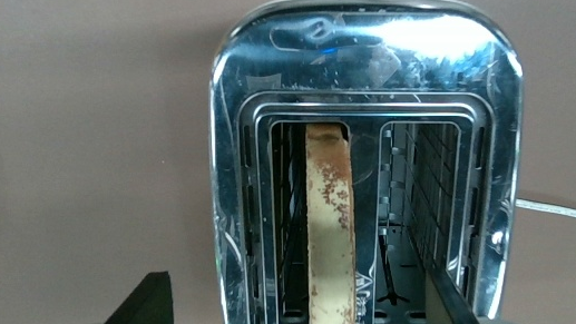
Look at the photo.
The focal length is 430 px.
> The toaster near (416, 77): how do the jaws need to move on all three axes to get there (cm)?
Right by 5.1cm; up by 7.5cm; forward by 3.9cm
